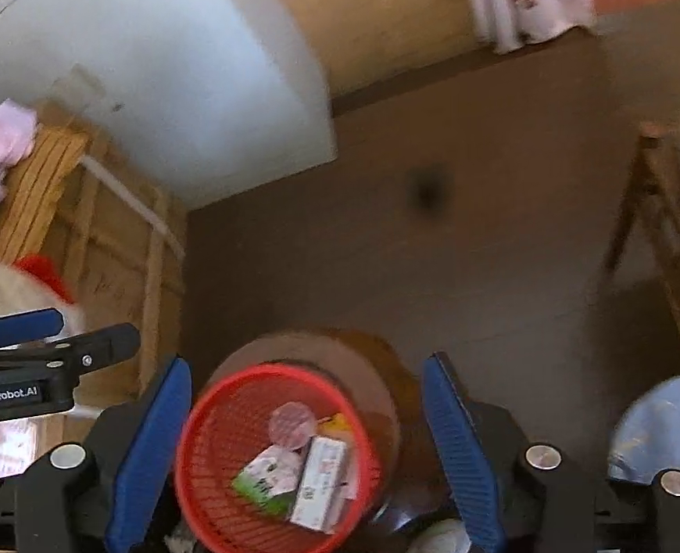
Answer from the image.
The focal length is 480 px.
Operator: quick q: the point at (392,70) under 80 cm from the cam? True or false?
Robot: false
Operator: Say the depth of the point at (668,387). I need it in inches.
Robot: 11.5
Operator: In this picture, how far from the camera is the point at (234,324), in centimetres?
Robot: 123.0
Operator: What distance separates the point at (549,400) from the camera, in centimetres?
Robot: 90.6
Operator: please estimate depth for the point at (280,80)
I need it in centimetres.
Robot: 105.5
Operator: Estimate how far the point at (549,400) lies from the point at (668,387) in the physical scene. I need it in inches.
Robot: 26.2
